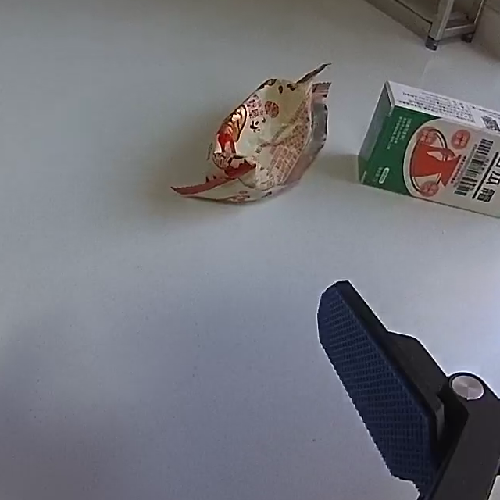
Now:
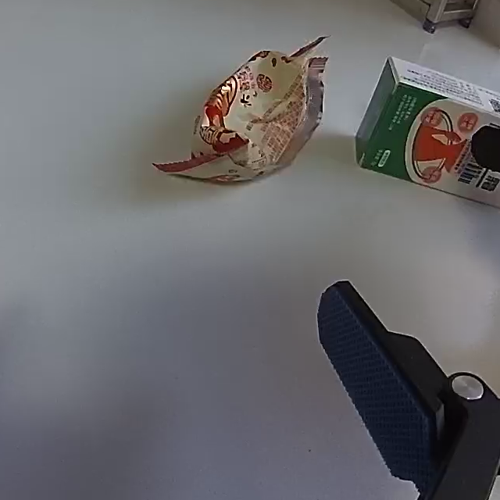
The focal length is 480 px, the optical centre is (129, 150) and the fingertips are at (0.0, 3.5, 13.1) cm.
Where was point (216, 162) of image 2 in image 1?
[228, 185]
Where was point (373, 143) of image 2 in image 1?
[373, 161]
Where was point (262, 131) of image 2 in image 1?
[270, 154]
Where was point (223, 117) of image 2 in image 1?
[233, 143]
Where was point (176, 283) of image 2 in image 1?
[191, 294]
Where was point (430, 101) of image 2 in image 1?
[425, 122]
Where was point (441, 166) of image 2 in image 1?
[438, 180]
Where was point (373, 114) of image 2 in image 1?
[373, 134]
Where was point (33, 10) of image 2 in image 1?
[54, 42]
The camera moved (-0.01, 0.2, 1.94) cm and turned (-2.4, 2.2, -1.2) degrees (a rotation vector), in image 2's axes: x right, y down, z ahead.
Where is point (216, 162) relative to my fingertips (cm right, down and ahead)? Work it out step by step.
In image 1: (228, 185)
Lens distortion: small
Corrected for the turn = (228, 185) rotated by (2.4, -2.2, 1.2) degrees = (208, 167)
Shift in x = 208 - 216 = -8 px, too small to triangulate
Depth ~ 18.8 cm
Right of the camera = (x - centre x) * depth / focal length = (216 - 129) * 18.8 / 480 = 3.4 cm
Down from the camera = (y - centre y) * depth / focal length = (162 - 150) * 18.8 / 480 = 0.5 cm
Offset = (right, down, depth) - fingertips = (3.4, 0.5, 18.8) - (0.0, 3.5, 13.1) = (3.4, -3.0, 5.7) cm
Is that point where the fingertips would close? no
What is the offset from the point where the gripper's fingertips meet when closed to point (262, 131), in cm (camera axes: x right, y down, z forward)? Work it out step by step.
In image 1: (270, 154)
Lens distortion: too large to triangulate
Depth ~ 22.1 cm
Right of the camera ~ 6.3 cm
Down from the camera ~ -0.9 cm
Offset = (right, down, depth) - fingertips = (6.3, -0.9, 22.1) - (0.0, 3.5, 13.1) = (6.3, -4.4, 9.0) cm
Is that point where the fingertips would close? no
